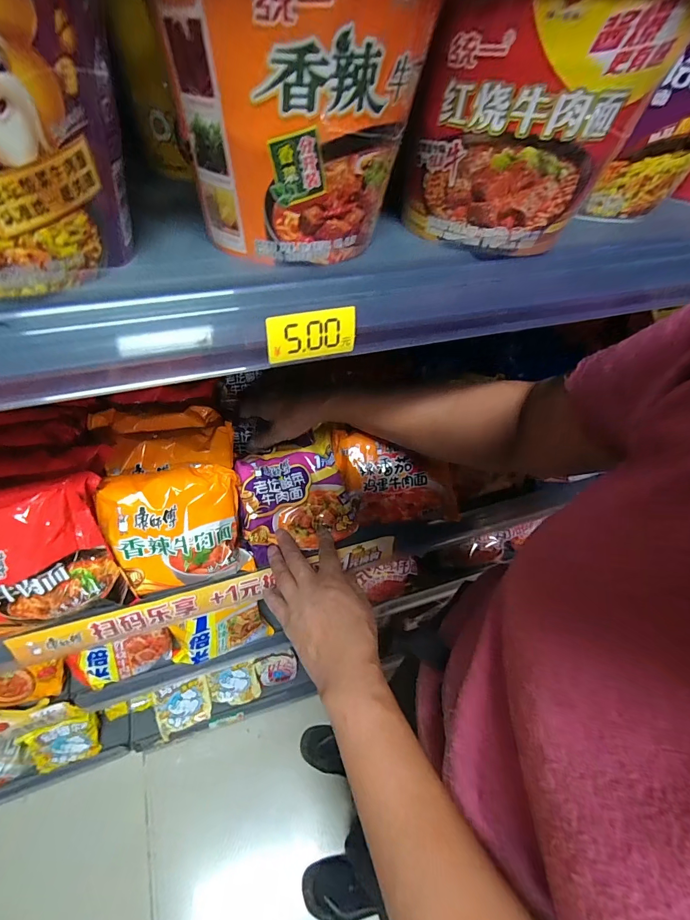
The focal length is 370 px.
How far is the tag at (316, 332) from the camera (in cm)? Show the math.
Opposite edges: (266, 341), (356, 329)
Physical size ≈ 4.9 cm
Apparent size = sqrt((356 - 266)^2 + (341 - 329)^2) = 91 px
Depth = focal length * physical size / apparent size = 370 * 4.9 / 91 = 19.9 cm
